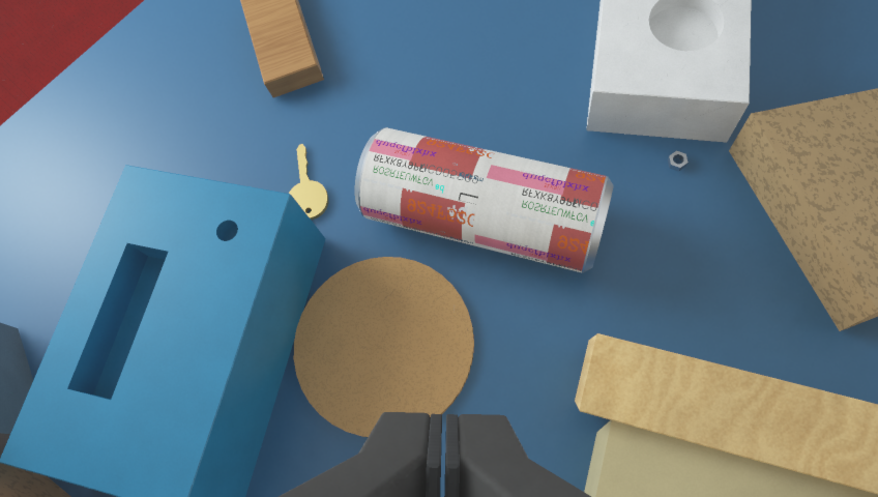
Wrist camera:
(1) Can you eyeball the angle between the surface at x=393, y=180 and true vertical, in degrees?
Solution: 64°
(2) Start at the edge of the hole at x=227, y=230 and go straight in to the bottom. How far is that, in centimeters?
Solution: 0.9 cm
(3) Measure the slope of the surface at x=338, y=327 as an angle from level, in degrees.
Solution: 0°
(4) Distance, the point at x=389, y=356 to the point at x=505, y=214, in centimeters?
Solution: 10.2 cm
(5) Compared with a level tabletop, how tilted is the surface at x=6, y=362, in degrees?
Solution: 90°
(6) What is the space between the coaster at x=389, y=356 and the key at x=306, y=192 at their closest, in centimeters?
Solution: 4.0 cm
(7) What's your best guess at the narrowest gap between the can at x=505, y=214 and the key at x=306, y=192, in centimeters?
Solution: 2.9 cm
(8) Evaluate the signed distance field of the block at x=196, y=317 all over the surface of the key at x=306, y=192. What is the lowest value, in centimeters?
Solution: 0.9 cm
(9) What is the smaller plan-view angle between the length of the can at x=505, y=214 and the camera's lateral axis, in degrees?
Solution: 17°
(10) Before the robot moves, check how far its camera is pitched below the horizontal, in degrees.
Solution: 69°
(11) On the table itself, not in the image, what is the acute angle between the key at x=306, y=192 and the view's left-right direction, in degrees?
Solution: 71°
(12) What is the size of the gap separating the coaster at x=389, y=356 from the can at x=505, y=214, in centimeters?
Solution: 1.8 cm
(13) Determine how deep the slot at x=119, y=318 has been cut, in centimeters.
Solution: 2.1 cm
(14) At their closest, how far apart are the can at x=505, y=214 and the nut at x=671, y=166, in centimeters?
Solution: 4.7 cm
